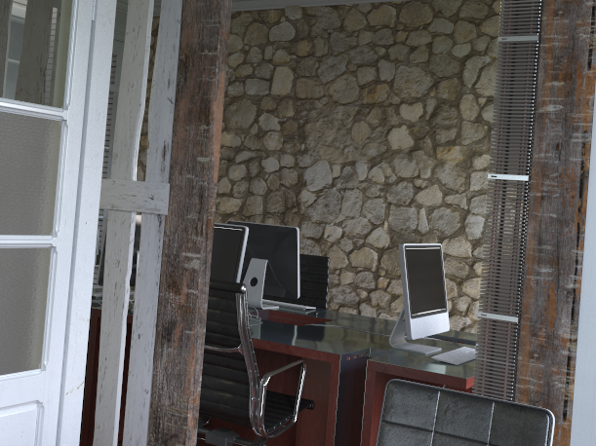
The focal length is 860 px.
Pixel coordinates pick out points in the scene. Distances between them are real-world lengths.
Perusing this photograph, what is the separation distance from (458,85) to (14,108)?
3.63 metres

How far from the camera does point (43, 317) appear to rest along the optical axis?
287 cm

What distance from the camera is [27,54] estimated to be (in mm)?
2696

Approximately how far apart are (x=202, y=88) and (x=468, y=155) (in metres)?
2.88

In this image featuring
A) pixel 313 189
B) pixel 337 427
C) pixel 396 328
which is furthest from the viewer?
pixel 313 189

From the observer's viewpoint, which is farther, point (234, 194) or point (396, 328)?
point (234, 194)

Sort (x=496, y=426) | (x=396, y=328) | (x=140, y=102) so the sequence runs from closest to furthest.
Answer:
(x=496, y=426)
(x=140, y=102)
(x=396, y=328)

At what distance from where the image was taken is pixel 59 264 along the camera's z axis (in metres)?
2.89

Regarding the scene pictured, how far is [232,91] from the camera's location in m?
6.54

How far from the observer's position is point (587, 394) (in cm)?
242

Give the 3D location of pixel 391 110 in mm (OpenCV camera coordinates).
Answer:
(631, -765, 5897)

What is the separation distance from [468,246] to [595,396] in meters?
3.25

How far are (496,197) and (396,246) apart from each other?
11.0 ft

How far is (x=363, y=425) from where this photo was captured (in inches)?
145

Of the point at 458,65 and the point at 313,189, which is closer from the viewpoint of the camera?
the point at 458,65

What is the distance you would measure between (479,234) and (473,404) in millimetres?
3453

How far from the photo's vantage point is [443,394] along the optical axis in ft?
7.51

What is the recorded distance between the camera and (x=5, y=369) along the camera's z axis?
274cm

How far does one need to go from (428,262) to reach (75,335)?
1795 mm

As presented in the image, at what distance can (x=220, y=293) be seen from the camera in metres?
3.52

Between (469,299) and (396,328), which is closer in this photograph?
(396,328)

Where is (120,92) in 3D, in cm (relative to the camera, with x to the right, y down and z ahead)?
(-70, -52, 335)

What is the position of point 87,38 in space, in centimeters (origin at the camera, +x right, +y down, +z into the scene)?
(-73, -64, 290)
